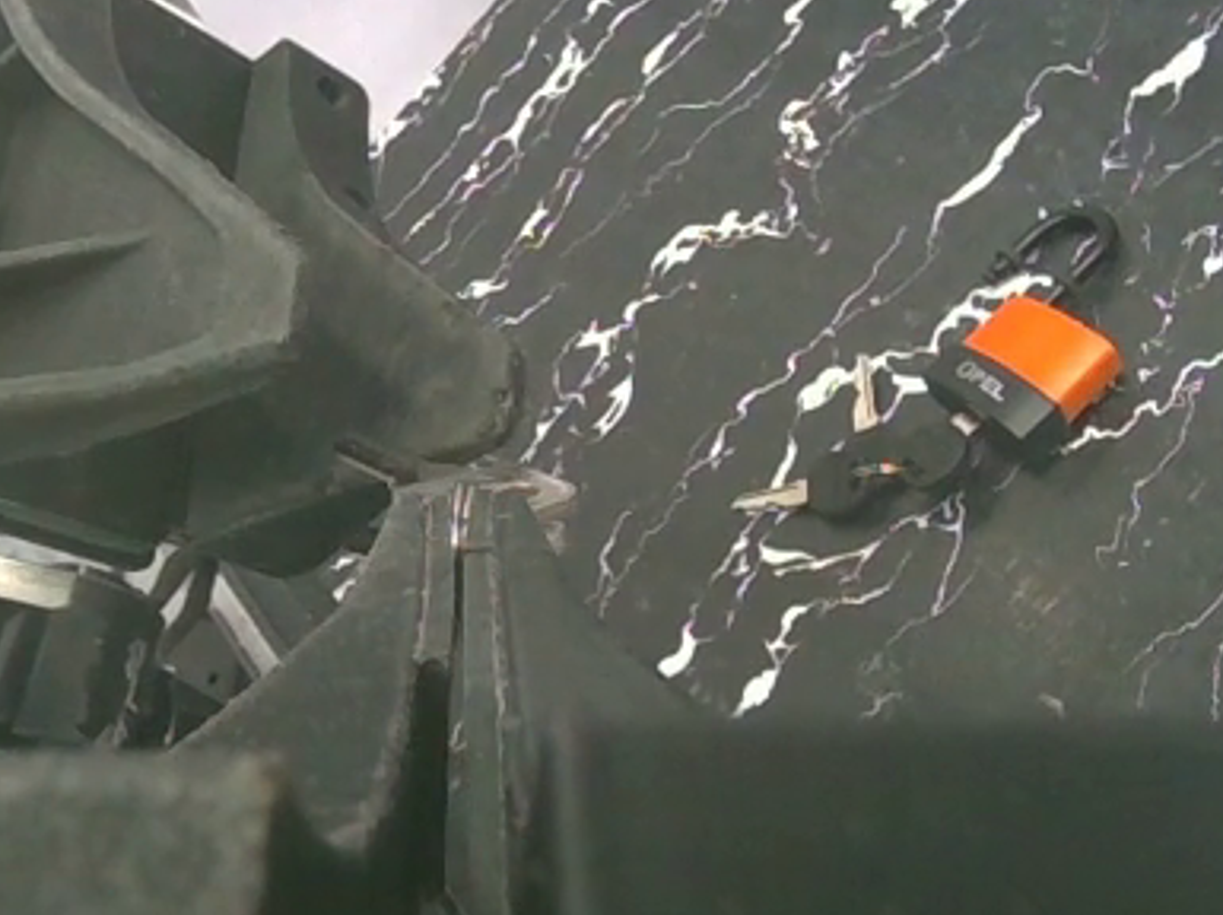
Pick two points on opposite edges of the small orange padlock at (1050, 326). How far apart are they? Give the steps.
Real size ≈ 4.0 cm
Opposite edges: (1011, 298), (1120, 375)
Size in pixels = √((1120 - 1011)² + (375 - 298)²) = 133 px
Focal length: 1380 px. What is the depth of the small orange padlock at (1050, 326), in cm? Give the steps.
Depth = focal length × real size / size in pixels = 1380 × 4.0 / 133 = 41.5 cm
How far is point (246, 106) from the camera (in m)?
0.260
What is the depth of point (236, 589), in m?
0.616
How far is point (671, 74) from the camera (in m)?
0.635
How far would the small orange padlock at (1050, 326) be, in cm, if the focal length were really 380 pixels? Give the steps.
Depth = focal length × real size / size in pixels = 380 × 4.0 / 133 = 11.4 cm
